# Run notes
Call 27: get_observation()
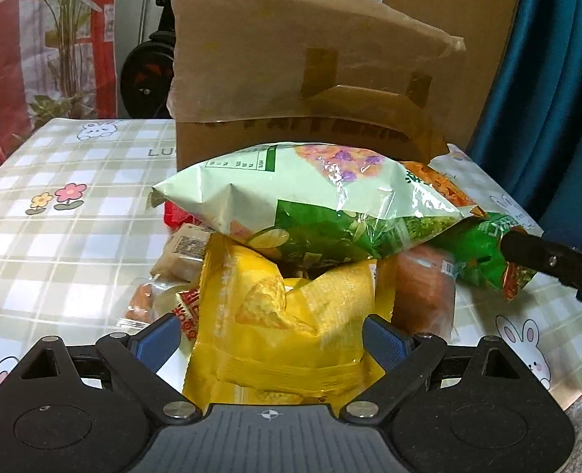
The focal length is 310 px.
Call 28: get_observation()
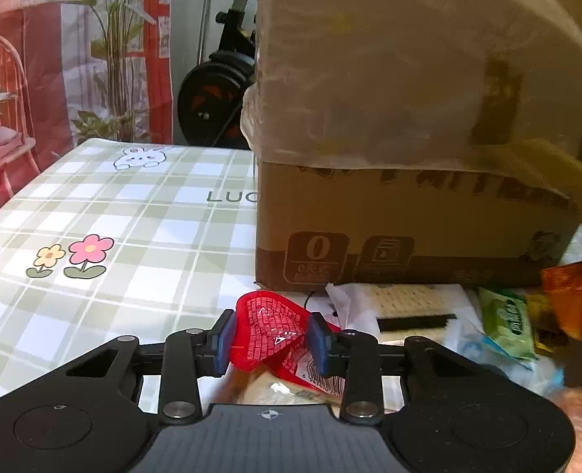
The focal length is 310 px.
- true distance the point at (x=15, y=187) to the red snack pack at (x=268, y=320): 83.0 cm.
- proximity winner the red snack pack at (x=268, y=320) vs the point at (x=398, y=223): The red snack pack at (x=268, y=320).
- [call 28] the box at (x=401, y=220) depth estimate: 19.8 cm.
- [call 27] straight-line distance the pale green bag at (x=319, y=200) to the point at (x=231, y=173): 4.5 cm.
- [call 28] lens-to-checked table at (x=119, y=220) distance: 28.6 cm.
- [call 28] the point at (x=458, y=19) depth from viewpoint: 11.5 cm.
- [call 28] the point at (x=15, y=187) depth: 55.9 cm.
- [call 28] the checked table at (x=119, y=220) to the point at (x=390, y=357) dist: 29.2 cm.
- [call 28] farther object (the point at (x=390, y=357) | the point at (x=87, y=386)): The point at (x=390, y=357).
